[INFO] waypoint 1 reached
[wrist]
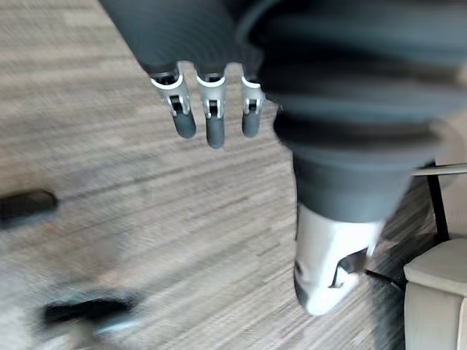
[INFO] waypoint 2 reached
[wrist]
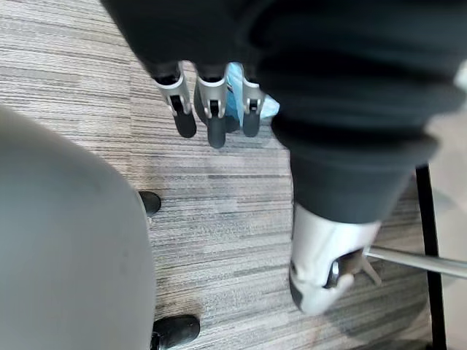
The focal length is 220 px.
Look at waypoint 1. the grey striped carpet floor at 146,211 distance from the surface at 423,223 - 1363 millimeters.
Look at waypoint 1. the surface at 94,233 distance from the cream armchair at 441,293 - 1024 millimeters.
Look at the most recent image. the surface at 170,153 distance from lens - 587 millimeters.
